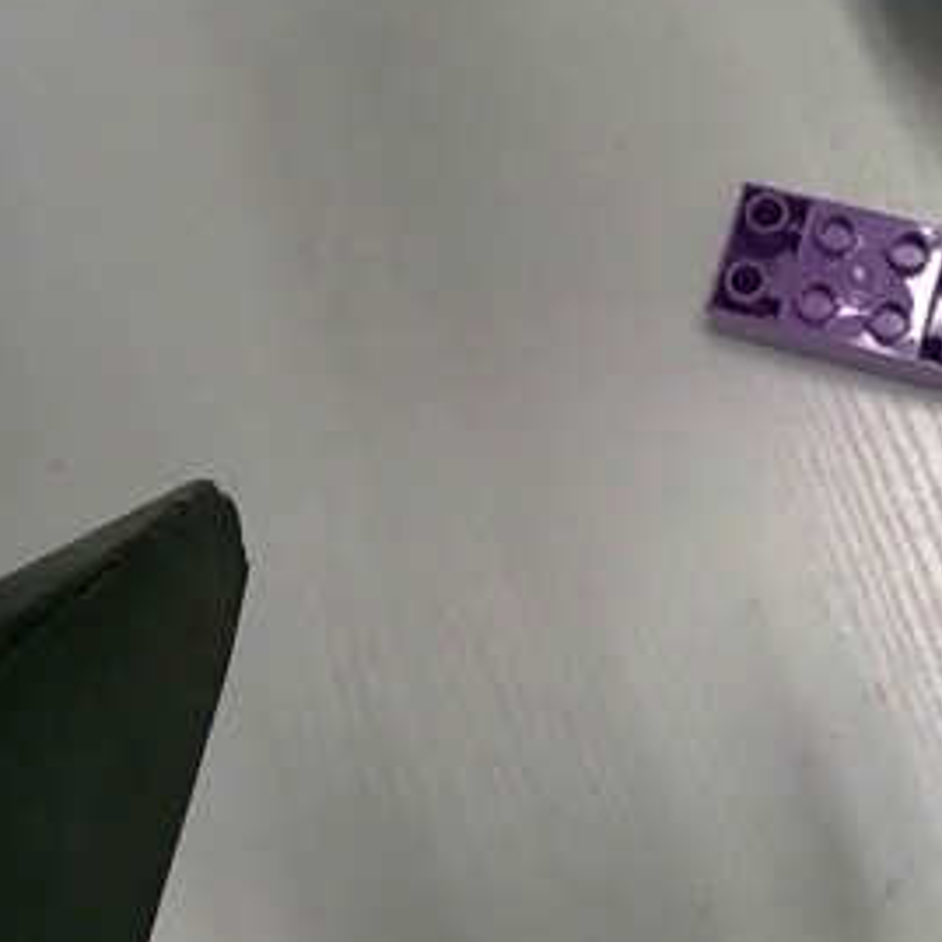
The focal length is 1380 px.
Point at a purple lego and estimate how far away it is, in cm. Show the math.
Pixel: (891, 295)
Edges: (843, 362), (882, 216)
Size in pixels = sqrt((882 - 843)**2 + (362 - 216)**2) = 151 px
Physical size ~ 3.3 cm
Distance = focal length * physical size / size in pixels = 1380 * 3.3 / 151 = 30.2 cm
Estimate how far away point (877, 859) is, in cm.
28.5
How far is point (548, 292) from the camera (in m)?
0.327
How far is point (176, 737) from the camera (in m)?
0.132
